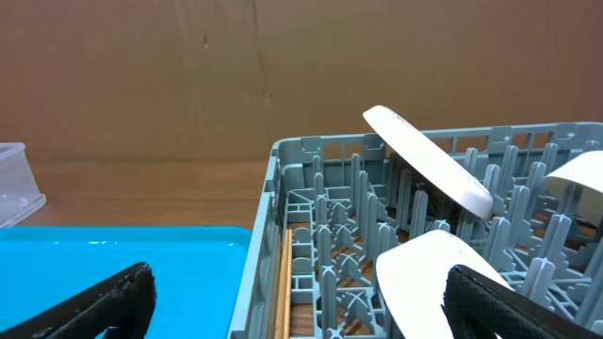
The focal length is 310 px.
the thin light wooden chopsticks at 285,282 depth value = 0.304 metres.
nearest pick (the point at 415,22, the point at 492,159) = The point at 492,159.
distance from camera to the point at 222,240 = 0.410 metres.
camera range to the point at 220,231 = 0.413 metres.
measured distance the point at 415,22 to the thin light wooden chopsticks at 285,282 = 0.465 metres.
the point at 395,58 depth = 0.539 metres.
